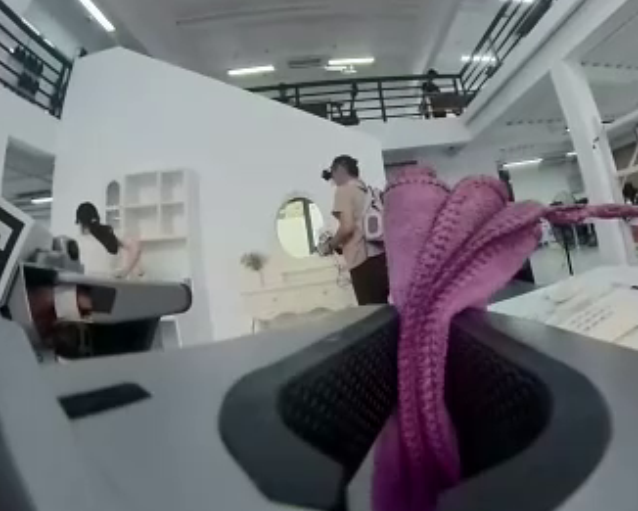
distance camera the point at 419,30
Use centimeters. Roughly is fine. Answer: 517
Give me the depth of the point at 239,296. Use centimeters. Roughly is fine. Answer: 298
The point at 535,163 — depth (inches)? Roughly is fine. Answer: 187
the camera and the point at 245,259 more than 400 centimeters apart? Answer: No
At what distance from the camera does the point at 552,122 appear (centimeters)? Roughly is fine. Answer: 384
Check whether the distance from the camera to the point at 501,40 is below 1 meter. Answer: No
